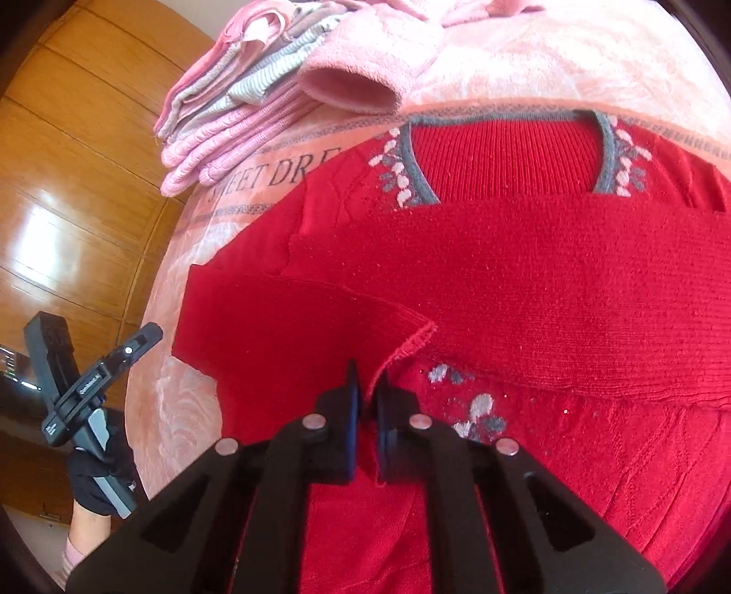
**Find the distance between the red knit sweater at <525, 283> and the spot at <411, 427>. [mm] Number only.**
91

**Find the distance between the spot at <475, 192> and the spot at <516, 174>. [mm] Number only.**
31

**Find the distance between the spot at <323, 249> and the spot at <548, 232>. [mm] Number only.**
159

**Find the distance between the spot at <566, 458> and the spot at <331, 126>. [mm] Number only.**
369

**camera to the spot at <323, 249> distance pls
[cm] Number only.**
21.5

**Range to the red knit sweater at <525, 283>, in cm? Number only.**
12.1

